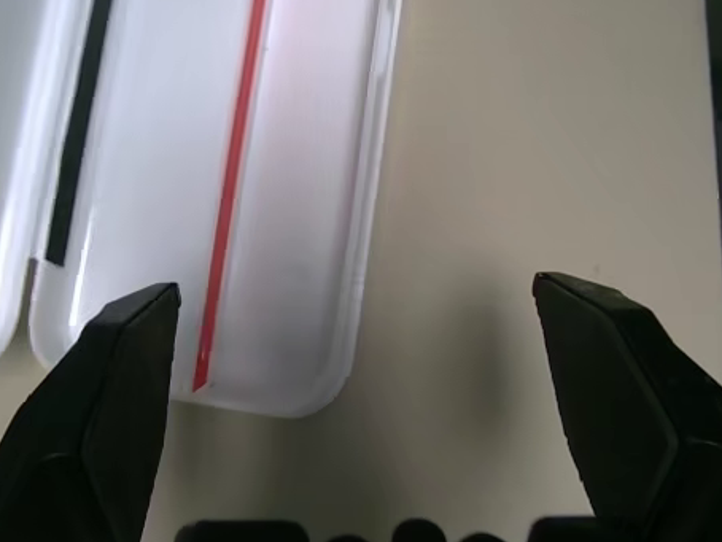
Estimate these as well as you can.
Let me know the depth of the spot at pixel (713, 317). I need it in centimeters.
about 16.4 cm
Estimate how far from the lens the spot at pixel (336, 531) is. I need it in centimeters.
about 16.2 cm
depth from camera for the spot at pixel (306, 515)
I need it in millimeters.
about 163 mm
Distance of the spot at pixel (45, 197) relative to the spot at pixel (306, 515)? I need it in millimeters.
about 112 mm
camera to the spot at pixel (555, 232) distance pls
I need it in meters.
about 0.170 m
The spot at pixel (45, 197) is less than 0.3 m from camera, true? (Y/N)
Y
